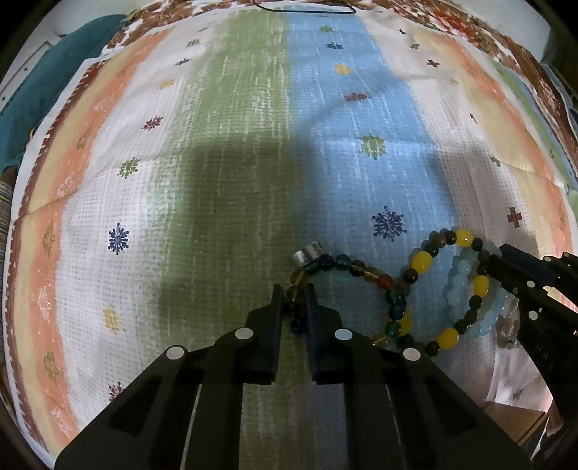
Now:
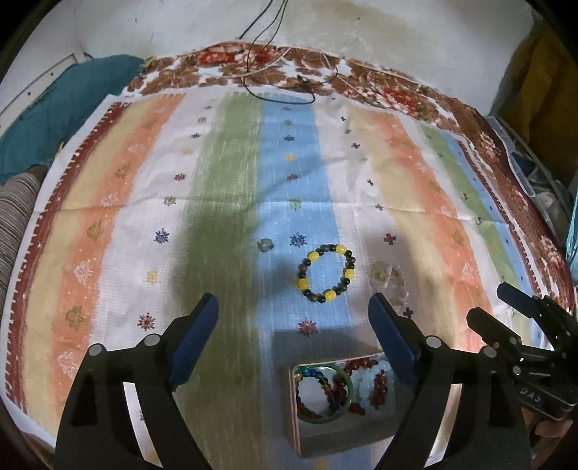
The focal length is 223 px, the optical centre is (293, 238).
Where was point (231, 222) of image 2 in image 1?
[243, 192]
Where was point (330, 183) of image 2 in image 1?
[422, 110]
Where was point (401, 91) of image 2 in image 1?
[453, 17]
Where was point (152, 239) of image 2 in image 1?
[105, 246]
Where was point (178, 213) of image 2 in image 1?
[141, 189]
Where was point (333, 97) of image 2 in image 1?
[379, 10]
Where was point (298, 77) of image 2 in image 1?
out of view
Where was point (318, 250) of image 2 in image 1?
[427, 246]
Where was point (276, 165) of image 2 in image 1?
[321, 79]
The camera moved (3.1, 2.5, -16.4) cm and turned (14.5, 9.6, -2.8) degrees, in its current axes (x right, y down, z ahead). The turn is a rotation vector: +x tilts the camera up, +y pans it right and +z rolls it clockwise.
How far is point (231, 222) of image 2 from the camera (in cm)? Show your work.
In image 1: (243, 192)
Lens distortion: small
Without the rotation = (243, 192) rotated by (-14.5, -9.6, 2.8) degrees = (204, 245)
Shift in x = 204 - 231 = -27 px
Pixels from centre = 204 - 293 = -89 px
Depth = (focal length * move right - pixels from centre * move ahead) / shift = (223 * 3.1 - (-89) * (-16.4)) / (-27) = (691.3 - 1459.6) / (-27) = -768.3 / (-27) = 28.5 cm
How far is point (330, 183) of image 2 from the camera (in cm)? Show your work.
In image 1: (422, 110)
Lens distortion: too large to triangulate
Depth by eye: about 35.9 cm
